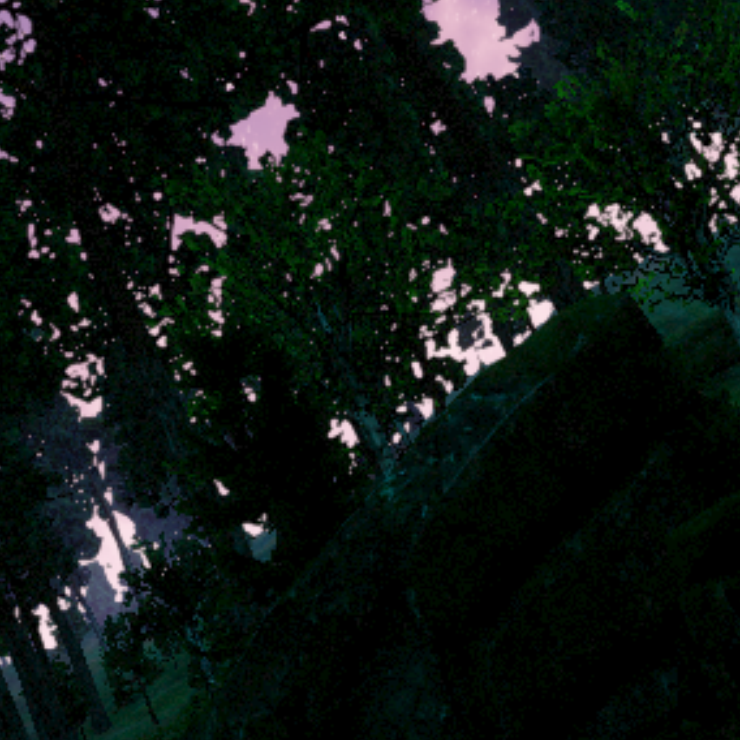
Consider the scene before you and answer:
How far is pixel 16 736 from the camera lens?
22.7 meters

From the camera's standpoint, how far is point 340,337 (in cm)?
3059

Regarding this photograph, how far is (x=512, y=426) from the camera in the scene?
823cm

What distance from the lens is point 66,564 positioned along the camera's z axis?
152ft

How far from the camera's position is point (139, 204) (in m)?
38.4

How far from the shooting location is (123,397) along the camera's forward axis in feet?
202

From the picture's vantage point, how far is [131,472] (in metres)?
59.8

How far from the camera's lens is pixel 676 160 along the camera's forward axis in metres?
18.3
